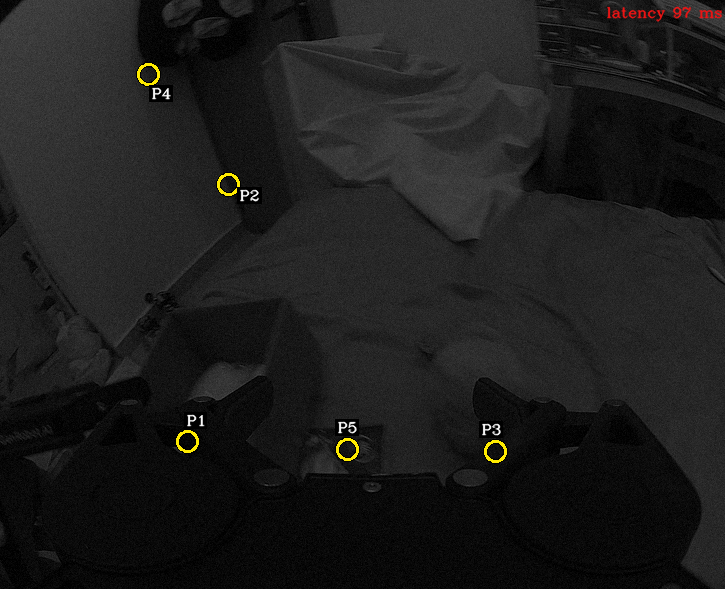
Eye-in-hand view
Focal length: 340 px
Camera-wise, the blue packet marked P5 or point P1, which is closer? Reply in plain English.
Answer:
Should be point P1.
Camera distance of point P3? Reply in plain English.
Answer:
It's roughly 6.5 cm from the lens.
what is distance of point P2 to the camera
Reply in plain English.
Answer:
Roughly 152.8 cm.
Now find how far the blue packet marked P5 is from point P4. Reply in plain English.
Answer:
Estimated: 156.0 cm.
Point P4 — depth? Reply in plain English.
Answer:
Point P4 sits about 93.9 cm away.
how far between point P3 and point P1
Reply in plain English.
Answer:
Best guess: 7.9 cm.
